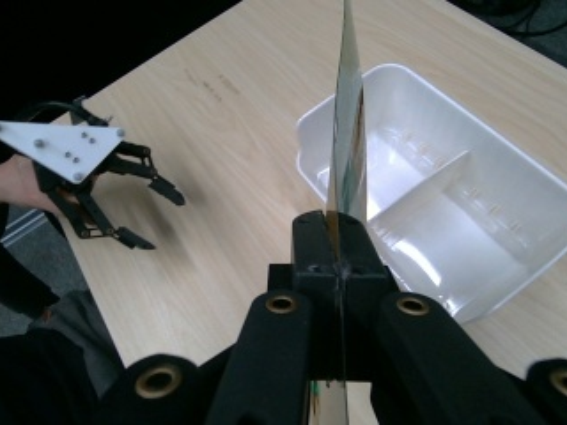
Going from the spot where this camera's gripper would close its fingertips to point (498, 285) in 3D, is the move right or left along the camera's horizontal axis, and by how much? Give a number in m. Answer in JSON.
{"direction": "right", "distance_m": 0.185}

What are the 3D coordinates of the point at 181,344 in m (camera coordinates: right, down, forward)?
(-0.104, 0.135, 0.393)

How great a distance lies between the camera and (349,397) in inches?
13.48

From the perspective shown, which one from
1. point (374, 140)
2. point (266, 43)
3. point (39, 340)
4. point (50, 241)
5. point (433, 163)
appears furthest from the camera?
point (50, 241)

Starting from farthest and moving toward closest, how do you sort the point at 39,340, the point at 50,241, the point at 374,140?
the point at 50,241 → the point at 39,340 → the point at 374,140

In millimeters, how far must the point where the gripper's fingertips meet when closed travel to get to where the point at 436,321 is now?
52

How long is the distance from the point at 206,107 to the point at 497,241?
39.1 centimetres

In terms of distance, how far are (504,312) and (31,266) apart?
4.508 ft

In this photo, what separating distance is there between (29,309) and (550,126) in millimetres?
775

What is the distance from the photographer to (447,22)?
20.40 inches

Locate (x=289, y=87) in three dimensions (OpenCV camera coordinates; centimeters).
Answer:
(0.8, -16.7, 51.6)

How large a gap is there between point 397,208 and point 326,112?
0.388ft

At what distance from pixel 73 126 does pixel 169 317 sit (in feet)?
0.69

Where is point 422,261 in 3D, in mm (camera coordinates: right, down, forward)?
(138, 48, 381)

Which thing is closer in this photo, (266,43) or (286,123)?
(286,123)

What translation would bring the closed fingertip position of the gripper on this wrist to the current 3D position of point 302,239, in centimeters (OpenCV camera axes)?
(-0.5, 0.0, -2.0)

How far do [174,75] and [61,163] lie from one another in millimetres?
303

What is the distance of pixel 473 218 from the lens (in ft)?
1.28

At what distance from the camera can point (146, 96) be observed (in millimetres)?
560

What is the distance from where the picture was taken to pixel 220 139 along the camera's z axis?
50.0cm

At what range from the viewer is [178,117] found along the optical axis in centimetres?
53.0

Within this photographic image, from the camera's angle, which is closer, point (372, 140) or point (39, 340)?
point (372, 140)

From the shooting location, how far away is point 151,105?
1.802 ft

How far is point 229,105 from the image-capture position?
52.2 cm

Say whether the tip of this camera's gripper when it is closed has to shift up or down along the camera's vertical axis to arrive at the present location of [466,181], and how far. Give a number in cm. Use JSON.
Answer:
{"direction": "up", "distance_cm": 3.8}

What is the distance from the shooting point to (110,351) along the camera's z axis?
0.49 metres
